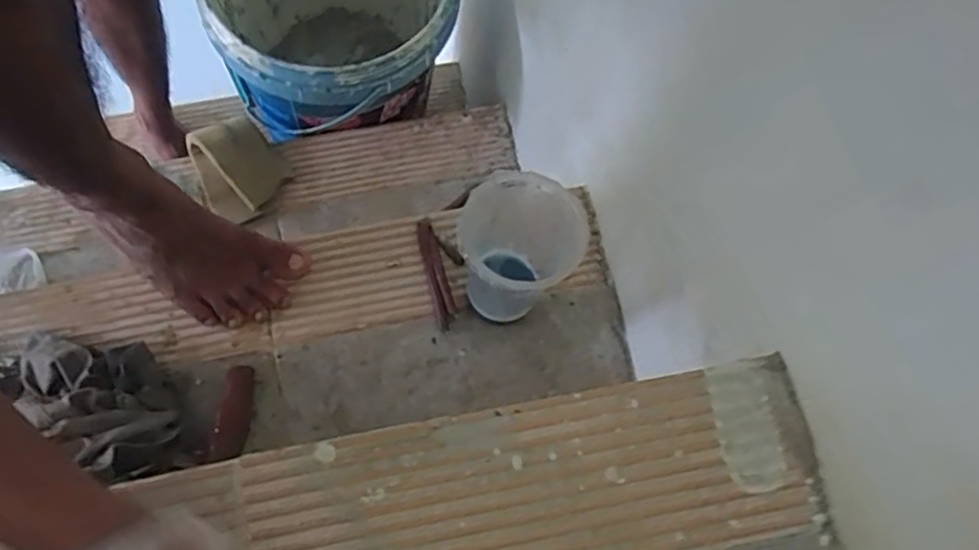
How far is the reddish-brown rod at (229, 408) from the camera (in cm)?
57.2
